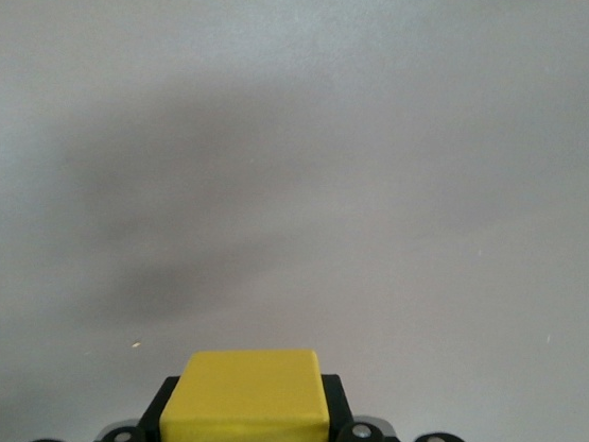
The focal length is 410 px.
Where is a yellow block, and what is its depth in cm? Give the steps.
Location: (245, 421)
Endpoints: (160, 423), (328, 423)
Size in pixels = 328 - 160 = 168 px
Actual size ≈ 4.9 cm
Depth = focal length · actual size / size in pixels = 410 · 4.9 / 168 = 12.0 cm
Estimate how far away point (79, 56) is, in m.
0.279
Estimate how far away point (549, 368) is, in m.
0.408
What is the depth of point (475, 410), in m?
0.426
